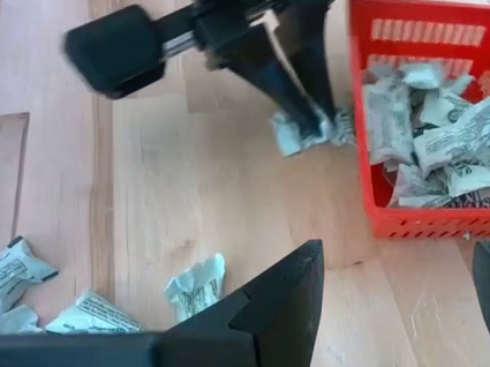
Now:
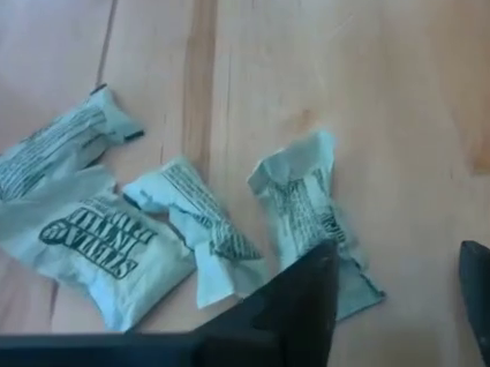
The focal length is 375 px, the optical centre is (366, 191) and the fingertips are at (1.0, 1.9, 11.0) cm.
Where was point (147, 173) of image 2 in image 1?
[66, 308]
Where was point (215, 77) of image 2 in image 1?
[114, 220]
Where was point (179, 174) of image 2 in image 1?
[92, 304]
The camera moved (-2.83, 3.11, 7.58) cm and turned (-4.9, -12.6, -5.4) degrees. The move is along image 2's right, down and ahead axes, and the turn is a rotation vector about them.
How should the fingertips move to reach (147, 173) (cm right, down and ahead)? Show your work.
Same point in image 1: (66, 308)
Lens distortion: small
Corrected for the turn = (66, 308) rotated by (4.9, 12.6, 5.4) degrees = (180, 240)
Shift in y = 240 - 173 = 67 px
Pixels from centre = 240 - 191 = 49 px
Depth = (focal length × move down - pixels from centre × move ahead) / shift = (375 × 3.11 - 49 × 7.58) / 67 = (1166.25 - 371.42) / 67 = 794.83 / 67 = 11.9 cm
Right of the camera = (x - centre x) × depth / focal length = (147 - 366) × 11.9 / 375 = -6.9 cm
Down from the camera = (y - centre y) × depth / focal length = (173 - 191) × 11.9 / 375 = -0.6 cm
From the fingertips = (right, down, depth) - fingertips = (-6.9, -0.6, 11.9) - (1.0, 1.9, 11.0) = (-7.9, -2.5, 0.9) cm
Between the fingers? no
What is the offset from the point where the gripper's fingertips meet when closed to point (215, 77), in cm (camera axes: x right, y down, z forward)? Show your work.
Same point in image 1: (114, 220)
Lens distortion: small
Corrected for the turn = (114, 220) rotated by (4.9, 12.6, 5.4) degrees = (220, 169)
Shift in y = 169 - 77 = 92 px
Pixels from centre = 169 - 191 = -22 px
Depth = (focal length × move down - pixels from centre × move ahead) / shift = (375 × 3.11 - (-22) × 7.58) / 92 = (1166.25 - (-166.76)) / 92 = 1333.01 / 92 = 14.5 cm
Right of the camera = (x - centre x) × depth / focal length = (215 - 366) × 14.5 / 375 = -5.8 cm
Down from the camera = (y - centre y) × depth / focal length = (77 - 191) × 14.5 / 375 = -4.4 cm
From the fingertips = (right, down, depth) - fingertips = (-5.8, -4.4, 14.5) - (1.0, 1.9, 11.0) = (-6.8, -6.3, 3.5) cm
Between the fingers? no
